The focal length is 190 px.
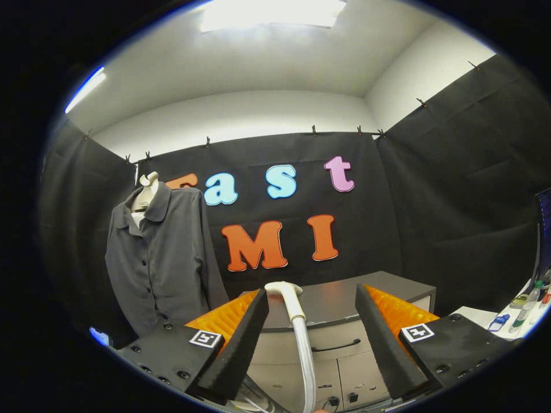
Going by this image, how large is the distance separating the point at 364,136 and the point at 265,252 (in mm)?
1308

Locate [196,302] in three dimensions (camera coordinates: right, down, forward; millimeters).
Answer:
(-230, 289, 419)

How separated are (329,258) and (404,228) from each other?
0.603m

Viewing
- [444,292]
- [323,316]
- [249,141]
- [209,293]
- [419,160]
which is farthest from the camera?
[249,141]

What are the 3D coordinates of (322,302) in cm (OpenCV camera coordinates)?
(11.9, 30.7, 44.7)

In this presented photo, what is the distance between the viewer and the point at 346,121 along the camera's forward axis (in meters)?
2.076

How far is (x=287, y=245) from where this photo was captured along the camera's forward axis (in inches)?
45.14

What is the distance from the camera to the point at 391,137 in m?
1.238

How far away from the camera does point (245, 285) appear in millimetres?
1081

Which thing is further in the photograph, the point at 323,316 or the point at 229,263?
the point at 229,263

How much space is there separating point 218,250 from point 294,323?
892 mm

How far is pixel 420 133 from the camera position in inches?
34.90

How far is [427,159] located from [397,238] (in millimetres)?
680

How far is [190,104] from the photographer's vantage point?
6.960ft

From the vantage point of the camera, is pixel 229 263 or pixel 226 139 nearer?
pixel 229 263

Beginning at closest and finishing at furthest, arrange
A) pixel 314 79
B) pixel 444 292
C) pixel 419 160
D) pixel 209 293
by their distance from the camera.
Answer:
pixel 209 293
pixel 444 292
pixel 419 160
pixel 314 79

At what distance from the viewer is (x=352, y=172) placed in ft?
4.162

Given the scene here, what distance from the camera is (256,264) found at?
1108 mm

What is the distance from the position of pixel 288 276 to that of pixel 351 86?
9.412 feet

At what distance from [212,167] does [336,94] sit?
2255mm

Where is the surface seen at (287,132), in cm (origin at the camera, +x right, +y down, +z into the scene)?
(7.7, -68.0, 140.8)

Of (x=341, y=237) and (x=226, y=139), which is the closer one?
(x=341, y=237)

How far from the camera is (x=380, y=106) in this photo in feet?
6.185
